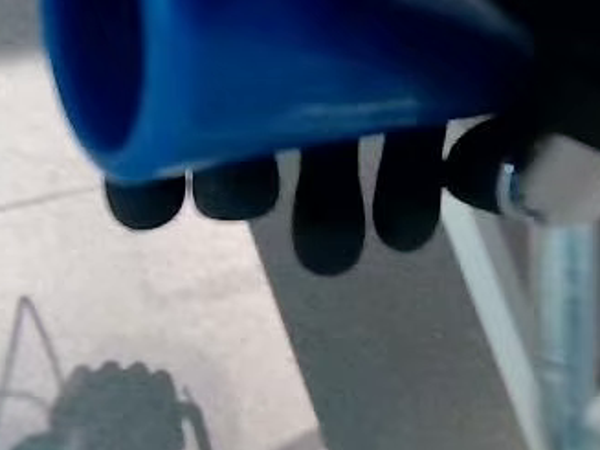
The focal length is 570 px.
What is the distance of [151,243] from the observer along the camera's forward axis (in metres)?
0.536

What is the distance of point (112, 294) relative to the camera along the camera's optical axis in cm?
50.6

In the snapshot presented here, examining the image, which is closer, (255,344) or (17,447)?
(17,447)

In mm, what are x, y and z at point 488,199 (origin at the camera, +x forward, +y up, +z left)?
(113, 5, -37)

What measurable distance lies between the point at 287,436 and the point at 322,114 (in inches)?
20.04

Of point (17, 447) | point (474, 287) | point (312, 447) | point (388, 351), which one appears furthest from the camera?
point (388, 351)

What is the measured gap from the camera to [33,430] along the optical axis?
0.445m

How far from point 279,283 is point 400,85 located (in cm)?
51.0

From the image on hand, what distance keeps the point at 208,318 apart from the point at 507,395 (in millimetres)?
377

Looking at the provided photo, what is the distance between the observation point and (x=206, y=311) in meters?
0.538

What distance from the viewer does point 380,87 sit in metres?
0.075

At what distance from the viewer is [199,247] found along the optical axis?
55.6 cm

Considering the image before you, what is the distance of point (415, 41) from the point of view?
0.251 ft

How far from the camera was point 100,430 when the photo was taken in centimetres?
46.6

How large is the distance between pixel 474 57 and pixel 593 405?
0.653 feet

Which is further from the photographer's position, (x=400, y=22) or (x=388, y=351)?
(x=388, y=351)

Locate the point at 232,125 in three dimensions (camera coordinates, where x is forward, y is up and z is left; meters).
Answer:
(0.066, 0.011, 0.008)

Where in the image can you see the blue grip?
(265, 30)
